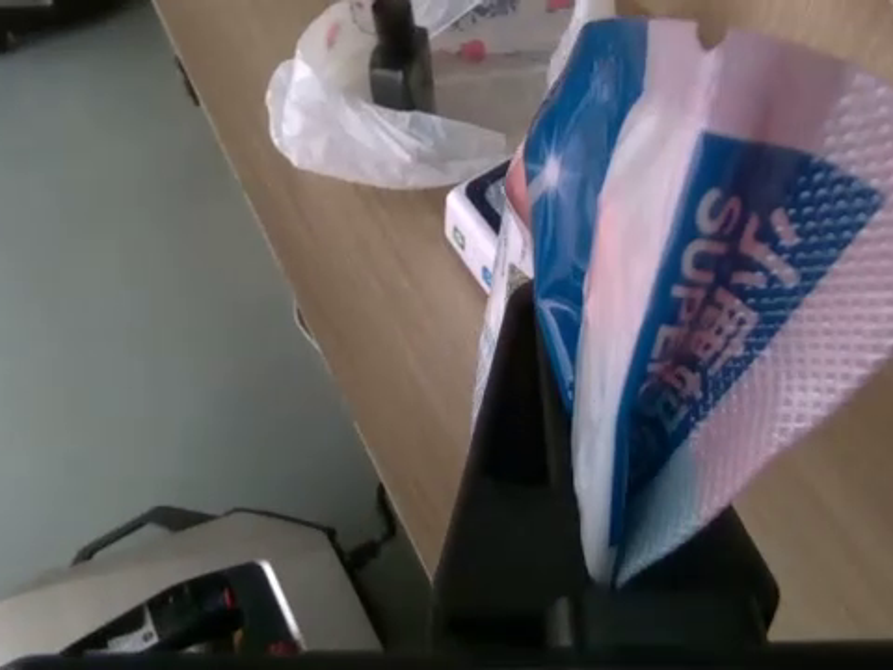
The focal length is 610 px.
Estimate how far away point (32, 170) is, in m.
1.52
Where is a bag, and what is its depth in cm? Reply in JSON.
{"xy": [363, 142], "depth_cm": 49.2}
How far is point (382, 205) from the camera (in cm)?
53.4
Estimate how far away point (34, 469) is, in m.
1.16
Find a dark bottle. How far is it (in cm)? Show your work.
Location: (400, 58)
Endpoints: (370, 59), (429, 54)
Span in pixels = sqrt((429 - 370)^2 + (59 - 54)^2) = 59 px
Real span ≈ 4.9 cm
Depth = focal length * real span / span in pixels = 610 * 4.9 / 59 = 50.7 cm
